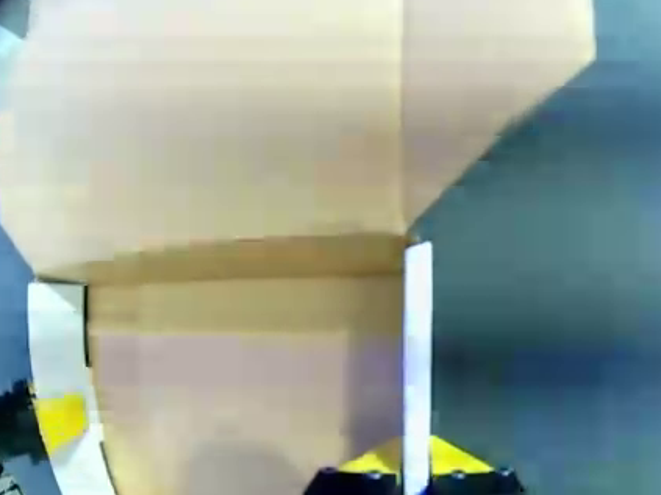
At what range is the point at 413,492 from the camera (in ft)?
0.215

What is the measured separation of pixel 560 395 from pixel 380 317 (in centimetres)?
7.6

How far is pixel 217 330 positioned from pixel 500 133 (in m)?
0.139

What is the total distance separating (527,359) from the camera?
97 millimetres

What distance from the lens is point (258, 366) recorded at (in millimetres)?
118

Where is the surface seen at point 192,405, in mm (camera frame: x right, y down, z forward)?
(-65, 64, 124)

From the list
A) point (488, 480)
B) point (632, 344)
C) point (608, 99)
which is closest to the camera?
point (488, 480)

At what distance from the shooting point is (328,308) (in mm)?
115

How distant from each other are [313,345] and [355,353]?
0.052ft

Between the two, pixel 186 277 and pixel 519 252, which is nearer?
pixel 519 252

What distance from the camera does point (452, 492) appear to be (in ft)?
0.180

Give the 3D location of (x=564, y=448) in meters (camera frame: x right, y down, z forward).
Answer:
(0.088, 0.077, 0.085)

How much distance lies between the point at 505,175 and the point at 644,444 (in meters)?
0.137

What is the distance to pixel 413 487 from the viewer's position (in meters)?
0.065

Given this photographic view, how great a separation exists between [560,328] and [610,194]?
0.064 m

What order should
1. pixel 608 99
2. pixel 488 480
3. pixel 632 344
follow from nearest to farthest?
pixel 488 480
pixel 632 344
pixel 608 99

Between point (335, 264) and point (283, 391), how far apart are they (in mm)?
51

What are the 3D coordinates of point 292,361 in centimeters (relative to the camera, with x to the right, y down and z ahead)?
(-1.5, 4.1, 11.5)

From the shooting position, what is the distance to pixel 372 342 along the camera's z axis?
0.356ft

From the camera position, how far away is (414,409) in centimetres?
7.0

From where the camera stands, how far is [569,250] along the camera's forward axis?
0.100 metres

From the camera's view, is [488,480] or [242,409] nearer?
[488,480]

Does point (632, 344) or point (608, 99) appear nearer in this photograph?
point (632, 344)
